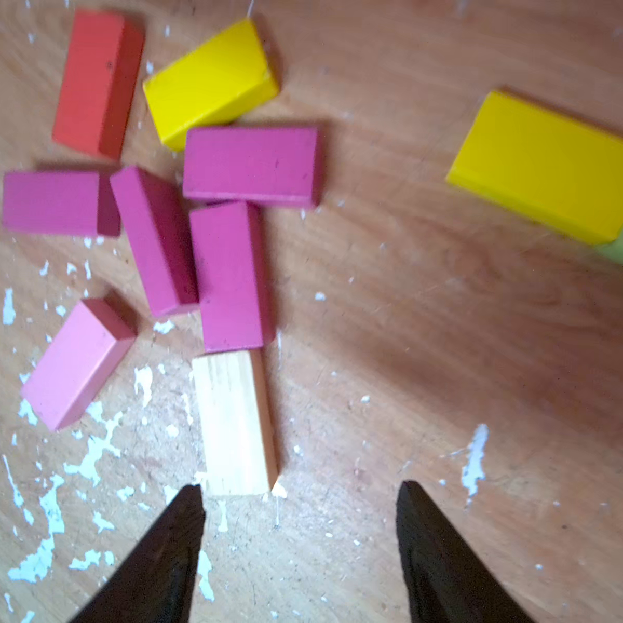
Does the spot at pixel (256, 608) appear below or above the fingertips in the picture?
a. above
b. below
b
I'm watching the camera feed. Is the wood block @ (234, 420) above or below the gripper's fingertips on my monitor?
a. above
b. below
a
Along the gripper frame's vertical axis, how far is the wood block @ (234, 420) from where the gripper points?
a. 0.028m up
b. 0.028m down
b
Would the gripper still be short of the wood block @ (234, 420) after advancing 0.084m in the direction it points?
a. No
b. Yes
a
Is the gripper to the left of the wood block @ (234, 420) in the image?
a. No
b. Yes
a
